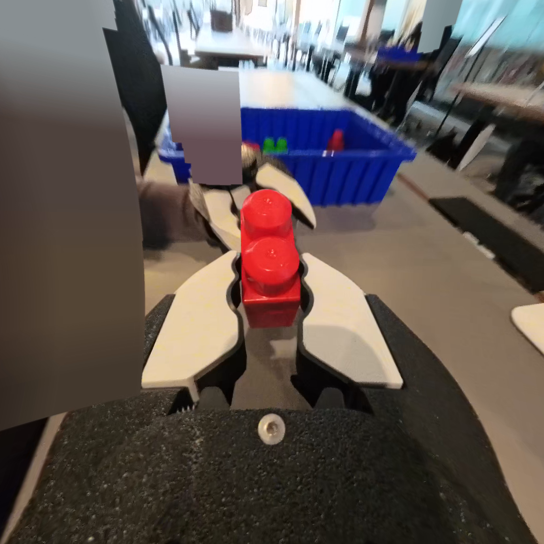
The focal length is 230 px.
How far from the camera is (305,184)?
0.40 meters

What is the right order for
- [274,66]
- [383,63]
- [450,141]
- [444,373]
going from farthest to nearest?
[274,66], [383,63], [450,141], [444,373]

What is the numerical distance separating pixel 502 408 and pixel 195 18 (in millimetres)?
5489

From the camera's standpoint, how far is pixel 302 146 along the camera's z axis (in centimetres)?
58.7

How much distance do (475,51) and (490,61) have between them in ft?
4.51

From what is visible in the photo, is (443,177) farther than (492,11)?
No

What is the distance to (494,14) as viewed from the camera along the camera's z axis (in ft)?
10.71

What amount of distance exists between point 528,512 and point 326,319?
0.855 ft

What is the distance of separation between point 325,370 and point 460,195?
2.092 feet

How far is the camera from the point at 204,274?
104 mm

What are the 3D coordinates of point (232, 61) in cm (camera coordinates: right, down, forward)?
(-38.5, -207.1, 224.0)

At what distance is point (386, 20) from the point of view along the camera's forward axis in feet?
14.96

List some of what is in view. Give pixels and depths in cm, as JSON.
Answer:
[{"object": "glossy red two-stud block", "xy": [268, 264], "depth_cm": 10.4}]

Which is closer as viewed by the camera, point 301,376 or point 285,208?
point 301,376

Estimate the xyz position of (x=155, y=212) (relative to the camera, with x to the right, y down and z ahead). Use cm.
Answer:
(-16.6, -8.5, 32.4)

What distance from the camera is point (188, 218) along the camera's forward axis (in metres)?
0.32

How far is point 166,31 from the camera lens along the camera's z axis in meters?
3.23

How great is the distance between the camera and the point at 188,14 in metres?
3.47
